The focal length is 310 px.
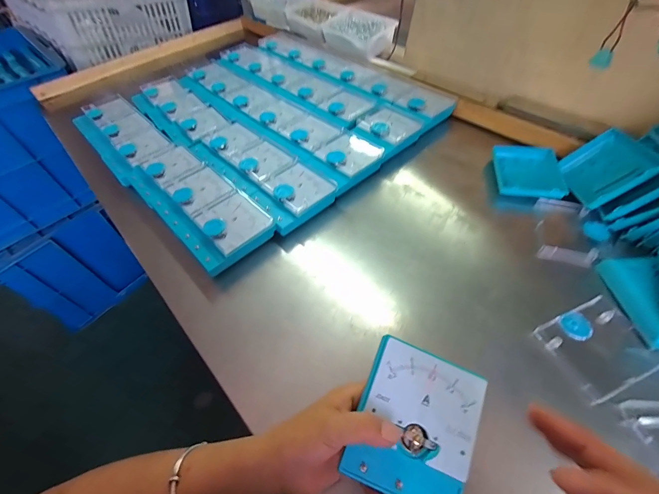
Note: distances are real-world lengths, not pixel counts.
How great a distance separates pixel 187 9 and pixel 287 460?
4.346 feet

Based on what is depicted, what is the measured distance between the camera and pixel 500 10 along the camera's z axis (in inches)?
21.78

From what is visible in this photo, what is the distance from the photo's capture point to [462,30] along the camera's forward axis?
24.15 inches

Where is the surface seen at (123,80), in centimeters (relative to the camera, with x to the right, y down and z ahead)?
(-60.7, -49.1, 91.8)

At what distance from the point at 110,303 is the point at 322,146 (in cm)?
123.2

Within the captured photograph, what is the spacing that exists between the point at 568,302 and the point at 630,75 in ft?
1.245

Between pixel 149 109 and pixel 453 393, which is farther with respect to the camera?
pixel 149 109

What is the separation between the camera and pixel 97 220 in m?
1.137

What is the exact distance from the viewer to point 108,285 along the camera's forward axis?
4.147ft

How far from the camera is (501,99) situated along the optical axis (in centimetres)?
60.0

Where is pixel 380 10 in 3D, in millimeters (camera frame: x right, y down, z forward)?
(214, -992, 1308)

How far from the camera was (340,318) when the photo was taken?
1.281 feet

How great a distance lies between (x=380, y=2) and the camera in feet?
4.224

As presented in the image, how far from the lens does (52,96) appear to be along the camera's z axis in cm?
83.2

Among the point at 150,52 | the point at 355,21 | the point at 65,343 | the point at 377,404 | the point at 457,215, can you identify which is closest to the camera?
the point at 377,404

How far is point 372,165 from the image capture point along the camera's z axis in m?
0.523

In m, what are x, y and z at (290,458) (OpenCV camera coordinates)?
(-0.029, 0.158, 0.232)

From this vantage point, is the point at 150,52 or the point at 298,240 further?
the point at 150,52

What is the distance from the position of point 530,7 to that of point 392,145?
31.4 centimetres

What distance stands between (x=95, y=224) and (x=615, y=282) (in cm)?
142.7

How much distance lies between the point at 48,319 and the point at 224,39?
4.129 feet

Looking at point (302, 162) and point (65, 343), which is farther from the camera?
point (65, 343)

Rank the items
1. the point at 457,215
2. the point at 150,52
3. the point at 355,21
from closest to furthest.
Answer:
the point at 457,215
the point at 355,21
the point at 150,52
